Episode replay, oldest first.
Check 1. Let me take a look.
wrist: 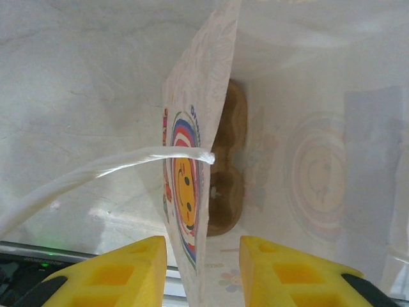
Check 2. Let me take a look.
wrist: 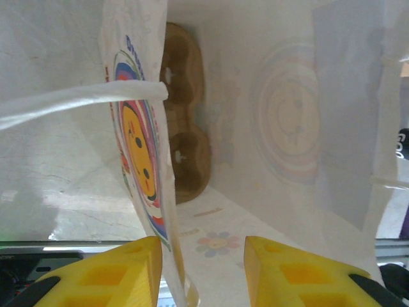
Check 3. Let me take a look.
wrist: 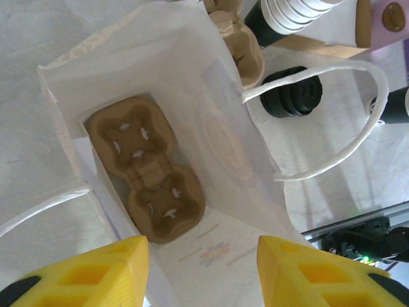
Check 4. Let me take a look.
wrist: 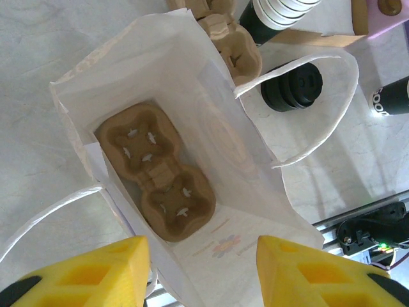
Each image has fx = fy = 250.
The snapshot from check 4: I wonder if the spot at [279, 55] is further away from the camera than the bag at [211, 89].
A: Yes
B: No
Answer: A: Yes
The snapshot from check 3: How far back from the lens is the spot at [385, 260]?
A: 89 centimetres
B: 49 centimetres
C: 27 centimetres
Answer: B: 49 centimetres
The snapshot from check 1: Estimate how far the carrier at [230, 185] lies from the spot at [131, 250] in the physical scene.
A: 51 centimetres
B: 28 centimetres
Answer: B: 28 centimetres
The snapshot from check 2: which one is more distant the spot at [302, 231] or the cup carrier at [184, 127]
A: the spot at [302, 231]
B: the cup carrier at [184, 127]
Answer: B: the cup carrier at [184, 127]
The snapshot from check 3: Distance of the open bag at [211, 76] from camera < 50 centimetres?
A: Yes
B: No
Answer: A: Yes
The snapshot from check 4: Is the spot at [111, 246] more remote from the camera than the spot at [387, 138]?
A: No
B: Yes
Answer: A: No
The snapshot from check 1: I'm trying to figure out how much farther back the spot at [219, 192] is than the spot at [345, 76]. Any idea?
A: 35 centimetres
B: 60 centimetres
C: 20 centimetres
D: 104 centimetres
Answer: C: 20 centimetres
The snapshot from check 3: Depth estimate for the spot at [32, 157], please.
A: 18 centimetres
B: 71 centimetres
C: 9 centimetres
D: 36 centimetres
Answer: D: 36 centimetres
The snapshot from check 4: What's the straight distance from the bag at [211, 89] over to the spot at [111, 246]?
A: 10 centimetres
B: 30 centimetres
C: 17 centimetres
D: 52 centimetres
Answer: C: 17 centimetres
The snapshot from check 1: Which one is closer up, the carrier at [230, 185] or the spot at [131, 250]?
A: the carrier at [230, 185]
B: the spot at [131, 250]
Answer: B: the spot at [131, 250]
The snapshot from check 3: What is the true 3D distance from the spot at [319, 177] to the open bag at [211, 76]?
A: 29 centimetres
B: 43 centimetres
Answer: B: 43 centimetres
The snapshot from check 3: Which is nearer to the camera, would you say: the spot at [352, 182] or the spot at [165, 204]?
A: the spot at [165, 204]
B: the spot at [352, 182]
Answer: A: the spot at [165, 204]
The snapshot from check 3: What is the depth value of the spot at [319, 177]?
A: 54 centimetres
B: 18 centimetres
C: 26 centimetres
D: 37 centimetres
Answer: A: 54 centimetres
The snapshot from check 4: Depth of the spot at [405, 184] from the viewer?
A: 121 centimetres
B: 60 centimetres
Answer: B: 60 centimetres
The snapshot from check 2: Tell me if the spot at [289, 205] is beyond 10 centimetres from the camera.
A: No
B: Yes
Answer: B: Yes
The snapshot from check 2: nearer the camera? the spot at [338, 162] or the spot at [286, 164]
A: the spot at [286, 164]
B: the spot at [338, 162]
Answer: B: the spot at [338, 162]
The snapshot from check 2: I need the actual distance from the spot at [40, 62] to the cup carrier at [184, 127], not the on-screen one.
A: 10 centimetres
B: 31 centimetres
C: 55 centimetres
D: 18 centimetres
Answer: D: 18 centimetres
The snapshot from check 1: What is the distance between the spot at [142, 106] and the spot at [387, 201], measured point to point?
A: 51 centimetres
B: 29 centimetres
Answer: B: 29 centimetres
